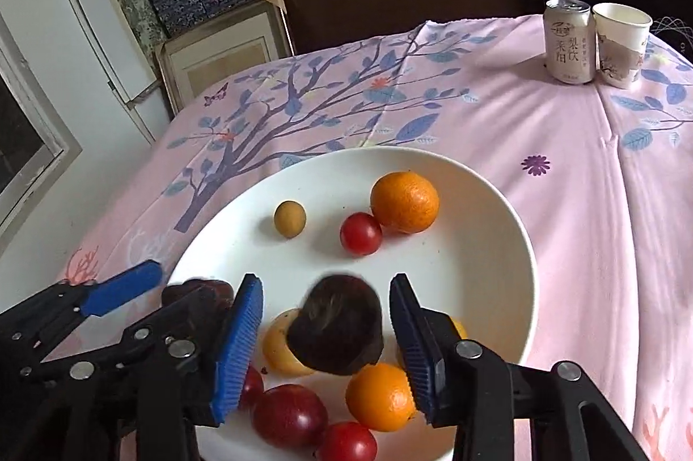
If we cropped this photo down to only its left half, would the part of the white plate at (471, 268) still be in it? no
Facing the lens head-on, would the white plate at (471, 268) be off to your right or left? left
